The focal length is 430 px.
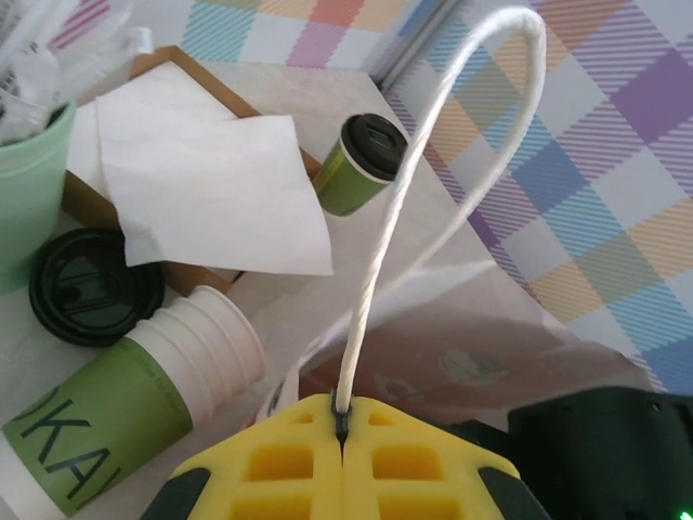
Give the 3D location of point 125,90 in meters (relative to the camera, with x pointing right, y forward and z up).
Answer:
(-0.211, 0.413, 0.167)

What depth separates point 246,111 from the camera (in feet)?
1.556

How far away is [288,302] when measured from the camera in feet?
1.445

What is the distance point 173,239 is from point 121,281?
57mm

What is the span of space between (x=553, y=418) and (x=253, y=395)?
266 millimetres

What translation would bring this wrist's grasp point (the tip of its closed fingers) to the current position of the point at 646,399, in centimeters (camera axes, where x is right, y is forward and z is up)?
(11.2, 6.1, -1.5)

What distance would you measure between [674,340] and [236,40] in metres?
0.758

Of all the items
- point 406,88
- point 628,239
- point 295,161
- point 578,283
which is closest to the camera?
point 295,161

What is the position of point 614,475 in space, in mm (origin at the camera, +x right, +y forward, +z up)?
(94, 144, -73)

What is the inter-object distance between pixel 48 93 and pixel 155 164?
215 mm

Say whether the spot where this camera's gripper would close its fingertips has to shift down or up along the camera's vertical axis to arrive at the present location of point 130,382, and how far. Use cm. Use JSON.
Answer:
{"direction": "down", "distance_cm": 3.8}

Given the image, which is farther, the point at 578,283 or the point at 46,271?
the point at 578,283

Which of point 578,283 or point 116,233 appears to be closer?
point 116,233

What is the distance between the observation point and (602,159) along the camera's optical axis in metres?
0.635

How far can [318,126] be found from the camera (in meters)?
0.622

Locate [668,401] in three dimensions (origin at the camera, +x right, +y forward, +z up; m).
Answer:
(0.120, 0.154, -0.051)

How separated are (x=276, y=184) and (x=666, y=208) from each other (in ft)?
1.808

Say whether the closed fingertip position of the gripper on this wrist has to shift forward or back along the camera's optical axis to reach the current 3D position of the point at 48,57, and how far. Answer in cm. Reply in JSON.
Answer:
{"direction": "forward", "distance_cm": 6.5}

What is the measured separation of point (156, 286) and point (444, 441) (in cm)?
31.8

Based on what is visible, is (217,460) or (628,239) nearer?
(217,460)

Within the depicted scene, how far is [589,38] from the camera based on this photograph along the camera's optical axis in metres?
0.610

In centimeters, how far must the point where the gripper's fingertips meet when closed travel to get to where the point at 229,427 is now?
28.9

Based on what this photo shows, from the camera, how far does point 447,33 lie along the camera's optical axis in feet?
2.435

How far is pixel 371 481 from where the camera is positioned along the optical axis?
61mm

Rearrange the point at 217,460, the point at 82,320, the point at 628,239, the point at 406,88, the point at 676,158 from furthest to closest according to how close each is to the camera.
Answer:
the point at 406,88 > the point at 628,239 > the point at 676,158 > the point at 82,320 > the point at 217,460

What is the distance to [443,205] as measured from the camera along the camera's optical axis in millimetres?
702

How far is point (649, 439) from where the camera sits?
14.6 centimetres
